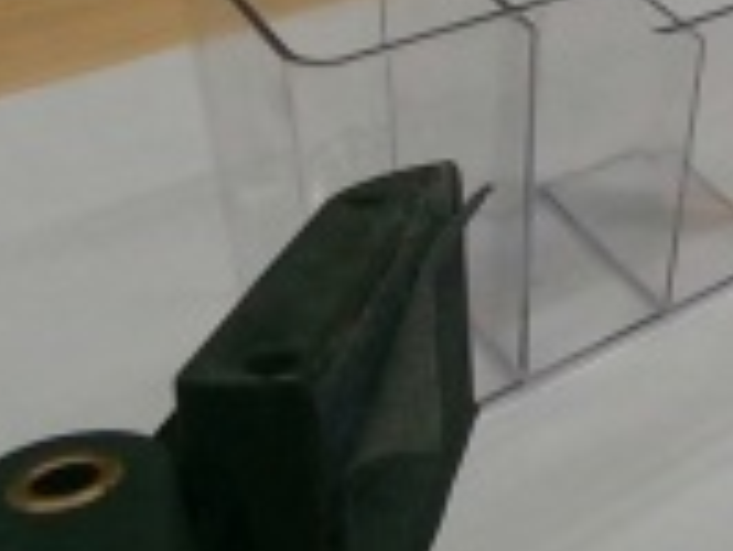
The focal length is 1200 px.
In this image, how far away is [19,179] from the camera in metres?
0.34

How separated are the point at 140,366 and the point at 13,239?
0.06m

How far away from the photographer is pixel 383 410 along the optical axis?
3.21 inches

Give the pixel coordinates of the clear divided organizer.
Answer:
(515,101)

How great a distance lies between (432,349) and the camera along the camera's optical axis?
3.50 inches

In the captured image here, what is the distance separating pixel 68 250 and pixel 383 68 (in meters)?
0.14

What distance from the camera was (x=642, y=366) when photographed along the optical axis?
10.89 inches

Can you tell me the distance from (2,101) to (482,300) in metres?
0.18

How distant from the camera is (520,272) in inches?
9.75

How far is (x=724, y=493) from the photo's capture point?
0.817 feet

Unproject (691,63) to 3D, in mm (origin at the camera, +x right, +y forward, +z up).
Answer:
(64, 232, 43)

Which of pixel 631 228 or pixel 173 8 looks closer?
pixel 631 228

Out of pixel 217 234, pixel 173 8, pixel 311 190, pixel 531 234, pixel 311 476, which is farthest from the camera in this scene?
pixel 173 8

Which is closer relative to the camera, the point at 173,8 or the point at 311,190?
the point at 311,190

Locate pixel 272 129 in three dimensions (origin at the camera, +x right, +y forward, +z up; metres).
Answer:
(-0.015, 0.218, 0.026)

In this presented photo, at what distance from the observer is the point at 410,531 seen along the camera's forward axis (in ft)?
0.28

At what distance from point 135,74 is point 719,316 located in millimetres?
189

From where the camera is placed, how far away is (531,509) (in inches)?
9.87
